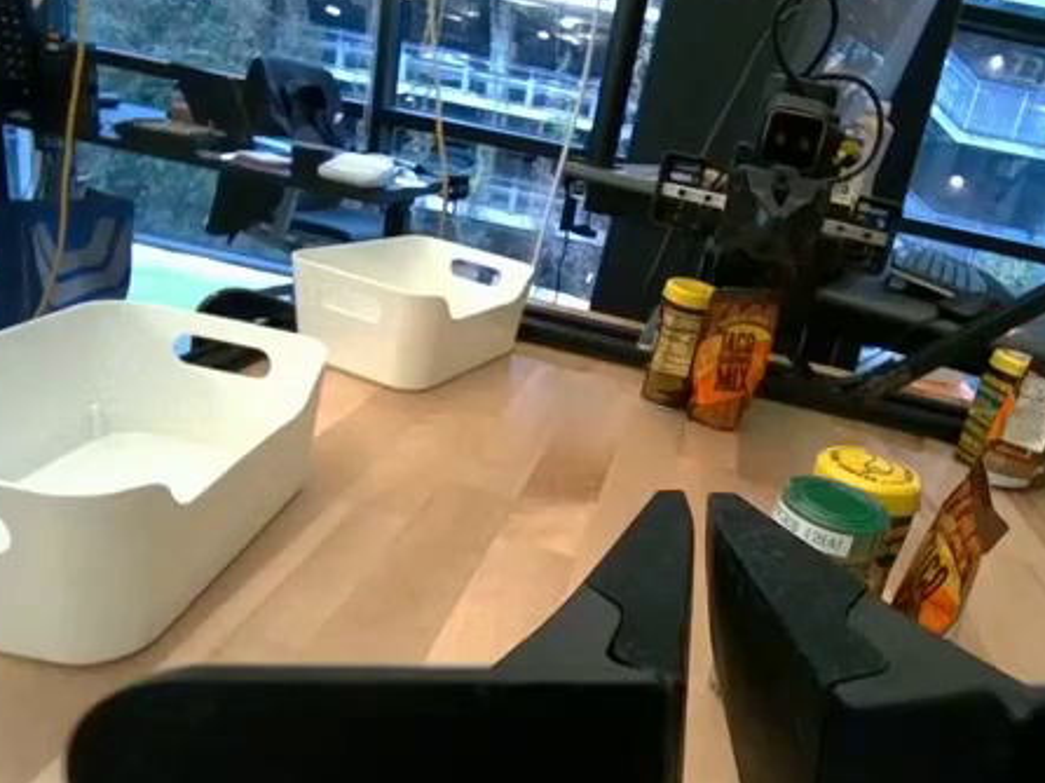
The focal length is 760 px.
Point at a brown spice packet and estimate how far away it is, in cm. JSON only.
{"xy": [968, 528], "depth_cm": 31.3}
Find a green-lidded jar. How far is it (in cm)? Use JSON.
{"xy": [828, 514], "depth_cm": 29.5}
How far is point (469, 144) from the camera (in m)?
3.440
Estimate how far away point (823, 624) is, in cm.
6.7
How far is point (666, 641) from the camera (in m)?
0.064
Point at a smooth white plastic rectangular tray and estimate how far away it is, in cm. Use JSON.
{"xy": [78, 467], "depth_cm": 40.2}
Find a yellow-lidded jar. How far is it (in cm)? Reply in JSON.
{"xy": [849, 463], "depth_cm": 34.4}
